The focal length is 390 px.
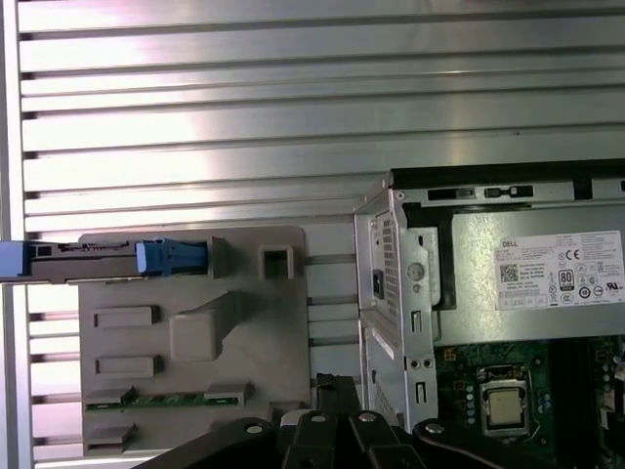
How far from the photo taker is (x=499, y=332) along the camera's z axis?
0.22 m

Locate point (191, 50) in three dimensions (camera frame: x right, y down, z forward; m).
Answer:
(-0.121, -0.189, 0.384)

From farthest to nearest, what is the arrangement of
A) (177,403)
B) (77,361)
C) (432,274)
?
(77,361), (177,403), (432,274)

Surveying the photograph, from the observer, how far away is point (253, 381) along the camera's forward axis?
369mm

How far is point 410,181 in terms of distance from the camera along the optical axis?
0.697 ft

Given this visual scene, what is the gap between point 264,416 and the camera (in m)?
0.36

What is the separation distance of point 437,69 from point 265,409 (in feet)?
1.24

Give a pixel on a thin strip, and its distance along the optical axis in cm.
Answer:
(166,401), 34.9 cm

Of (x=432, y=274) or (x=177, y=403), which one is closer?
(x=432, y=274)

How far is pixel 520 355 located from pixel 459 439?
0.31m

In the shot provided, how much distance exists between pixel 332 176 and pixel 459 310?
0.20 meters

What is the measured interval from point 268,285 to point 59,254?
0.19 m

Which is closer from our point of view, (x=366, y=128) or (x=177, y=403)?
(x=177, y=403)

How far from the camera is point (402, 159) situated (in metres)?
0.39

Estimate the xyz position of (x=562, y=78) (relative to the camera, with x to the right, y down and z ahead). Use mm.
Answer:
(256, -165, 392)

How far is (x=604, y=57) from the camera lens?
15.49 inches

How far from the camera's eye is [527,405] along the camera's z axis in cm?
35.7

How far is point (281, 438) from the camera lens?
0.342 feet
